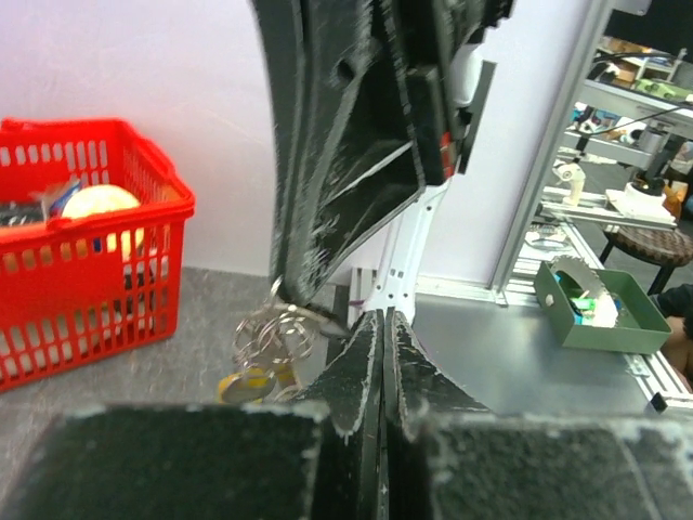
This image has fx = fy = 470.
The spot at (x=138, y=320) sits 67.7 centimetres from the camera.
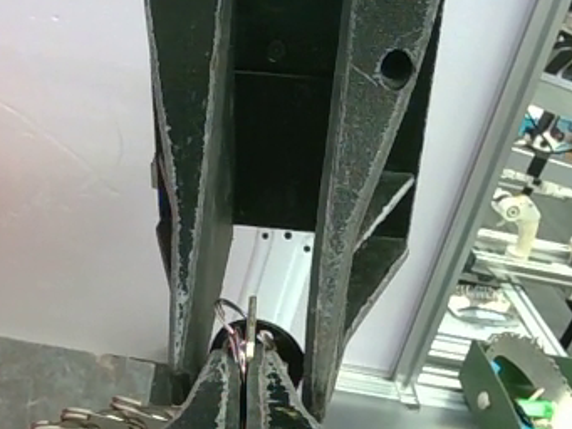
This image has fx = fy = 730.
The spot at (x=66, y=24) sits 76.2 centimetres from the camera.
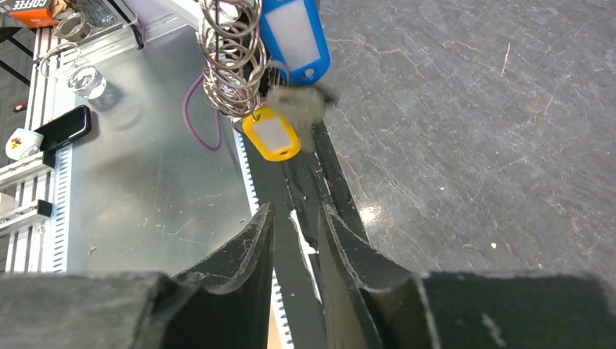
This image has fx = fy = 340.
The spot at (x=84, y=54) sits 78.7 centimetres from the camera.
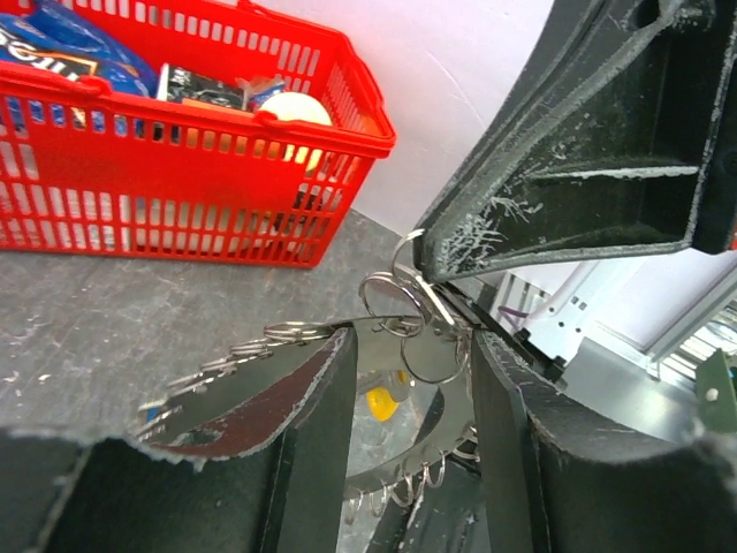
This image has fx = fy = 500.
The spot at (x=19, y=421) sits 47.4 centimetres from the camera.
